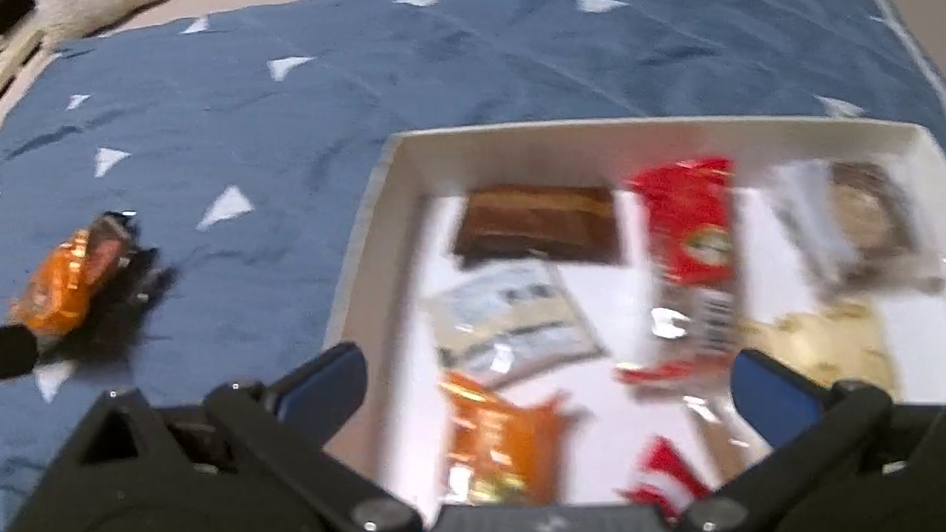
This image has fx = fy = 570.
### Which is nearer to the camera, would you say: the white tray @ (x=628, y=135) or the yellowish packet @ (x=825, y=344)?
The nearer one is the yellowish packet.

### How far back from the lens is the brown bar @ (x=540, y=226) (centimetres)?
Roughly 31 centimetres from the viewpoint.

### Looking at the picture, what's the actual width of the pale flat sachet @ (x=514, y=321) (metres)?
Around 0.07 metres, I'd say.

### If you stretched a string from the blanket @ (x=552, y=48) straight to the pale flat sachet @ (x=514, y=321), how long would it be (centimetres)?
Estimated: 23 centimetres.

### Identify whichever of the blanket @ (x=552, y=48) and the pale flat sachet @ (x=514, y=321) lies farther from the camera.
the blanket

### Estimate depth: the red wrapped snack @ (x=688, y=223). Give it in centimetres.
Roughly 28 centimetres.

